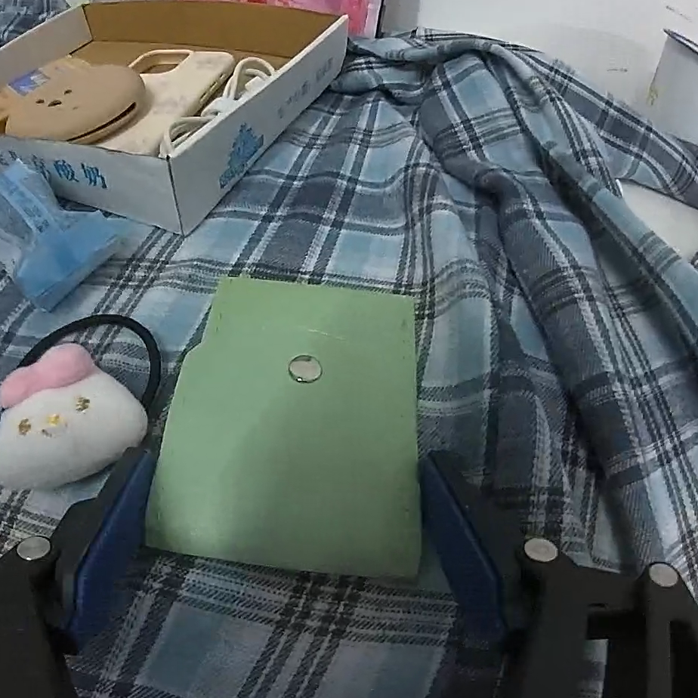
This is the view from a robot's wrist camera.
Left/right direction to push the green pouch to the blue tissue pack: left.
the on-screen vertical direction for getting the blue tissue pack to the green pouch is down
